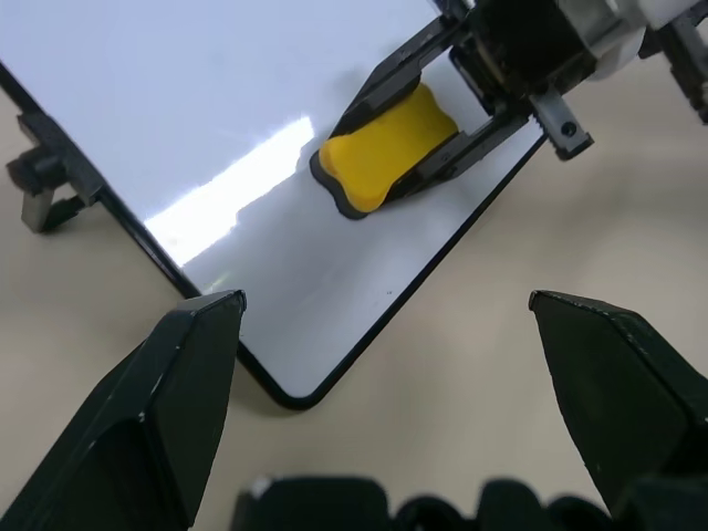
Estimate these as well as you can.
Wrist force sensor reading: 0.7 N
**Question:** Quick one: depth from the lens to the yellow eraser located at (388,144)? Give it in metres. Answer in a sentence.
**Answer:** The camera is 0.177 m from the yellow eraser located at (388,144).

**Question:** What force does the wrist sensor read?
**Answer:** The wrist sensor reads 0.7 N.

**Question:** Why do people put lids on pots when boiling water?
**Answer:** A lid keeps heat in, so the water boils faster.

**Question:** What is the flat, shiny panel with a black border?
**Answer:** A whiteboard

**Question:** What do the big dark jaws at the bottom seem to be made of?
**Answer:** They seem to be made of hard black plastic.

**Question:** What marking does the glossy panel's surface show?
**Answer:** It has a bright streak of reflected light across it.

